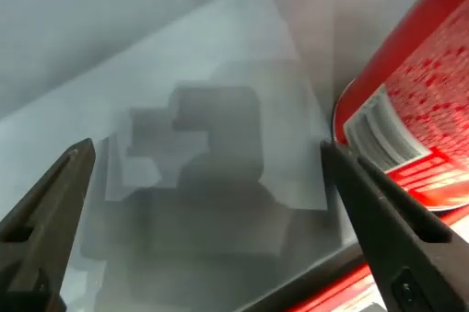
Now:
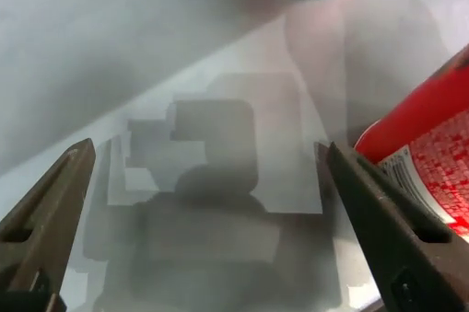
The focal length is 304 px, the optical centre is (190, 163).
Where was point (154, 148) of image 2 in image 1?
[156, 137]
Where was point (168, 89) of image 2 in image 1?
[170, 77]
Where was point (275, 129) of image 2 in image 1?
[280, 117]
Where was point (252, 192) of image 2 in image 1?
[256, 182]
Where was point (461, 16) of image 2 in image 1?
out of view
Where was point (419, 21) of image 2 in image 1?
out of view
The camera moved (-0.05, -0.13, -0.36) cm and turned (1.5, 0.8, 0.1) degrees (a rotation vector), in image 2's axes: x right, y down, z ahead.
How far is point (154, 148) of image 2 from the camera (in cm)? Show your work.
Same point in image 1: (156, 137)
Lens distortion: small
Corrected for the turn = (156, 137) rotated by (-1.5, -0.8, -0.1) degrees = (152, 145)
Disparity in y = 145 - 148 = -3 px, too small to triangulate
Depth ≈ 15.6 cm
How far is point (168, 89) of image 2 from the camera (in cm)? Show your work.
Same point in image 1: (170, 77)
Lens distortion: small
Corrected for the turn = (170, 77) rotated by (-1.5, -0.8, -0.1) degrees = (166, 85)
Disparity in y = 85 - 89 = -4 px, too small to triangulate
Depth ≈ 16.6 cm
